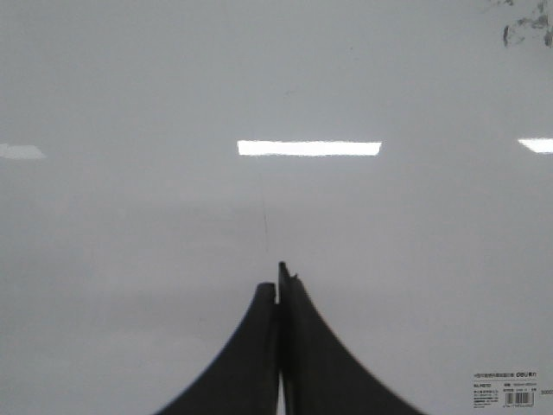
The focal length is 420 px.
pixel (533, 156) z-depth: 0.310 m.
the bare board @ (130, 86) z-depth: 0.314 m.
the white label @ (503, 390) z-depth: 0.310 m.
pixel (98, 110) z-depth: 0.315 m.
pixel (423, 315) z-depth: 0.311 m.
pixel (389, 245) z-depth: 0.312 m.
distance from camera to pixel (360, 110): 0.312 m.
pixel (440, 16) camera range: 0.312 m.
